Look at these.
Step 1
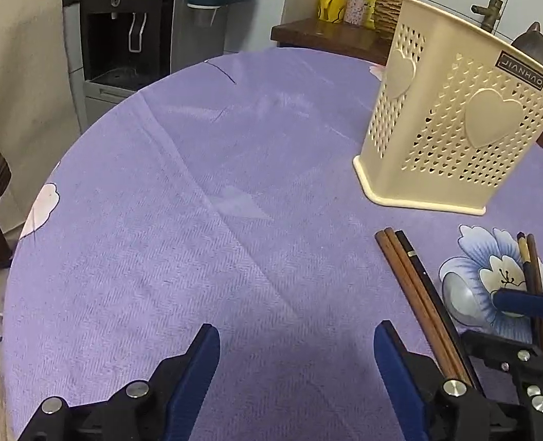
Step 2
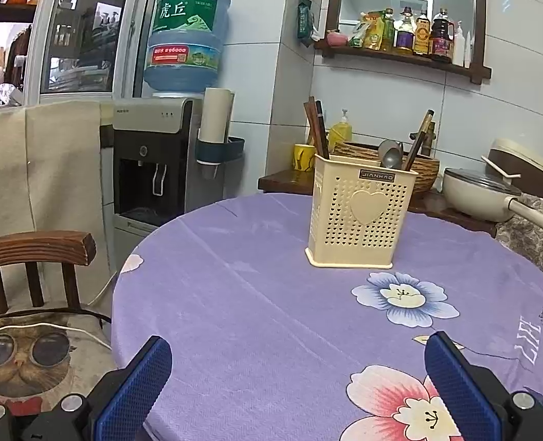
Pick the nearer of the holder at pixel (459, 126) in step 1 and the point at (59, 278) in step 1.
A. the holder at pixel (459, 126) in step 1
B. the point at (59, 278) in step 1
B
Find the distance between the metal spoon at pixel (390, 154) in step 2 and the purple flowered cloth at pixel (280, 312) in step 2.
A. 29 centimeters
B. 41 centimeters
A
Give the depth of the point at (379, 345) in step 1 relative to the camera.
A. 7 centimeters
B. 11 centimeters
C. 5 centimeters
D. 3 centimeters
B
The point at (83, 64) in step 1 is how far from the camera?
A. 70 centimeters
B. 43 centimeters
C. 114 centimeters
A
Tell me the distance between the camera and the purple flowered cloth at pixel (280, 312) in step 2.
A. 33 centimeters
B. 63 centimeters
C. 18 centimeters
A
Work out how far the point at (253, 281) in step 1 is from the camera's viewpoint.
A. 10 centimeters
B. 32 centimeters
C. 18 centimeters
C
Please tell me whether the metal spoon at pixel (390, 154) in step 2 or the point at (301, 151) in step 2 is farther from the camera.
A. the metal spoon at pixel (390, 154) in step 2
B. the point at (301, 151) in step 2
B
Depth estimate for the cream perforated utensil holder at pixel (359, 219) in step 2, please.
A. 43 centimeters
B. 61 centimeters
A
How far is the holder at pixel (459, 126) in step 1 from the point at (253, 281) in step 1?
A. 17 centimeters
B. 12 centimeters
A
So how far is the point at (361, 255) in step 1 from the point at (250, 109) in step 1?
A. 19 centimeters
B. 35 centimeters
A
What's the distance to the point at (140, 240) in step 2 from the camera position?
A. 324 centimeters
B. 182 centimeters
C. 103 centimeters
C
